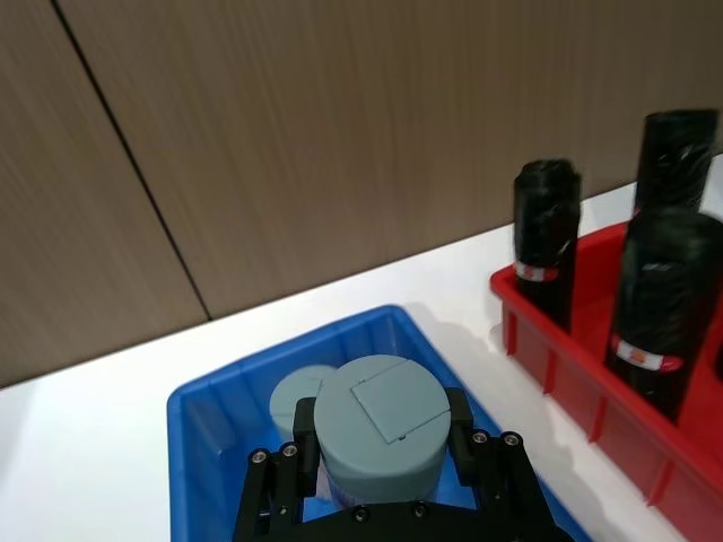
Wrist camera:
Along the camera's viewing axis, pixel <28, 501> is 33.7 cm out.
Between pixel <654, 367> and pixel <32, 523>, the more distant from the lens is pixel <32, 523>.
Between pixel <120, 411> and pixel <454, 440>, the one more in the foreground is pixel <454, 440>.
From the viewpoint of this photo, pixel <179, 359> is 44.2 cm away.
